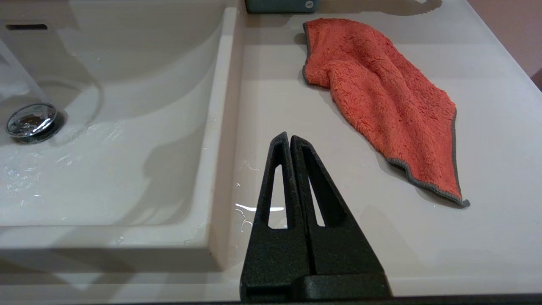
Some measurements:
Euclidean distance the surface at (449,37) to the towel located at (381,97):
0.18 m
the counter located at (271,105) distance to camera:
0.32 m
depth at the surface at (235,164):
0.28 m
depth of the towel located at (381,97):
0.30 m
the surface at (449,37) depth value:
0.38 m
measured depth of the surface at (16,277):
0.23 m
